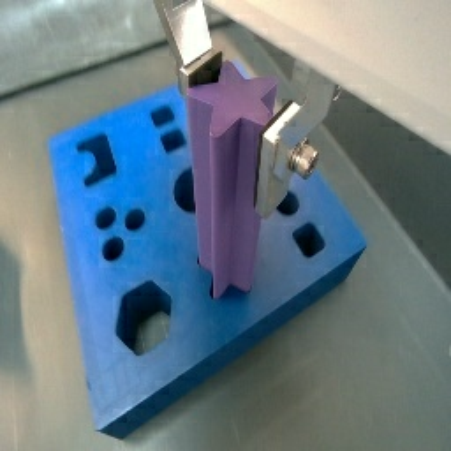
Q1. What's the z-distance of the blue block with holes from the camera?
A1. 0.247 m

